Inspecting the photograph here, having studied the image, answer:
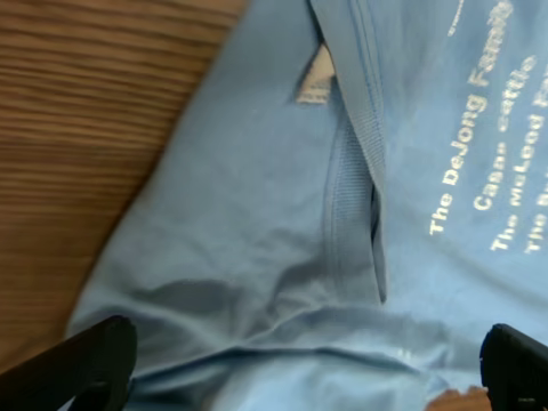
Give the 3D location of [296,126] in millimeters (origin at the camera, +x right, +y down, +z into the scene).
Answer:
(10, -35, 162)

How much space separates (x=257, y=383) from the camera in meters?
0.20

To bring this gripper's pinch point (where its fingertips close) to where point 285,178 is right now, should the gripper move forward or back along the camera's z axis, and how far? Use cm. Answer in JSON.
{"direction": "forward", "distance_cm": 7.4}

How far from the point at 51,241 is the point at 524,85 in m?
0.23

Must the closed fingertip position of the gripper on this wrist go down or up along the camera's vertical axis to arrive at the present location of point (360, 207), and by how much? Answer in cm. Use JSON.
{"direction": "up", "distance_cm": 3.3}

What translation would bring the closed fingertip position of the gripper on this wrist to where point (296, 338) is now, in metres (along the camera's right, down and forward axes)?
(0.003, 0.036, 0.099)

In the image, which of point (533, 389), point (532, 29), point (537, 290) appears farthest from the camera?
point (537, 290)

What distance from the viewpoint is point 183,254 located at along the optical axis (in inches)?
6.94

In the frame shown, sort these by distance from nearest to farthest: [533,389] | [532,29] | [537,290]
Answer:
[533,389] → [532,29] → [537,290]

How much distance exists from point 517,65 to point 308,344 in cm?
17.1

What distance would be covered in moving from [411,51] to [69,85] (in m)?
0.14

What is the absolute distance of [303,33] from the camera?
0.15 metres

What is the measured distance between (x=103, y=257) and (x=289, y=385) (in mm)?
116

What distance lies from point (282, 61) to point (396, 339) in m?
0.15

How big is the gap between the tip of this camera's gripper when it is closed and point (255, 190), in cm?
8.7

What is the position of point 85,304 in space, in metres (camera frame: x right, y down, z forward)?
(-0.087, 0.046, 0.180)

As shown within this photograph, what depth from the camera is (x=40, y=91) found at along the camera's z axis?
15.3 centimetres

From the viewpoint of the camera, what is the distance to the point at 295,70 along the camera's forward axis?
0.508 feet

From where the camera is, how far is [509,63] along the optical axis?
0.16 m

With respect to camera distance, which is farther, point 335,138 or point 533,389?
point 335,138

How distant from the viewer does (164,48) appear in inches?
5.94

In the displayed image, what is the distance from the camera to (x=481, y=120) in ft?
0.54

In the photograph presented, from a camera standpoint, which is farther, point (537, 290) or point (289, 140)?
point (537, 290)

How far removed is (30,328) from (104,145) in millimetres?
95

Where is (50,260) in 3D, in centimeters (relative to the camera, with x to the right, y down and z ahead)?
(-9.8, 2.4, 17.3)

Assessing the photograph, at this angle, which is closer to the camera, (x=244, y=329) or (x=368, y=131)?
(x=368, y=131)

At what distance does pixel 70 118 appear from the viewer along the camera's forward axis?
0.16 meters
